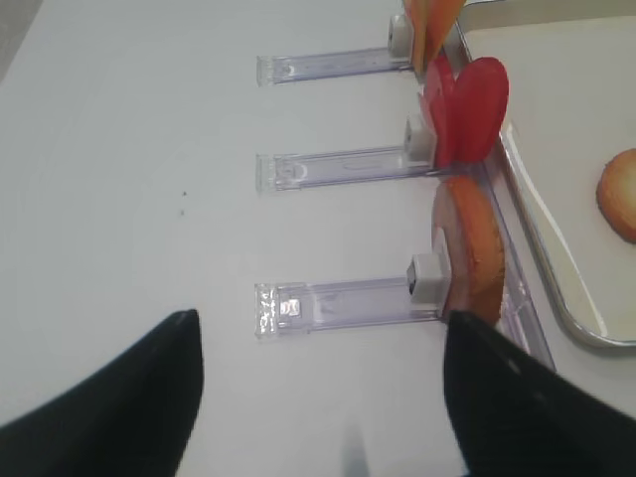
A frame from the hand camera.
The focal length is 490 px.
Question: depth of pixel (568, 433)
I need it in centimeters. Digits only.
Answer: 6.8

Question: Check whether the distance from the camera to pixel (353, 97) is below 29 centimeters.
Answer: no

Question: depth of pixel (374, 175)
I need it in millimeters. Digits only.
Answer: 409

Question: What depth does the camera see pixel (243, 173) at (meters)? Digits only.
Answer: 0.419

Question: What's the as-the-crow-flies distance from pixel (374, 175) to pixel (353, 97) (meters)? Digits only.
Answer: 0.097

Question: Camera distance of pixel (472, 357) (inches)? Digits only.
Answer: 3.9

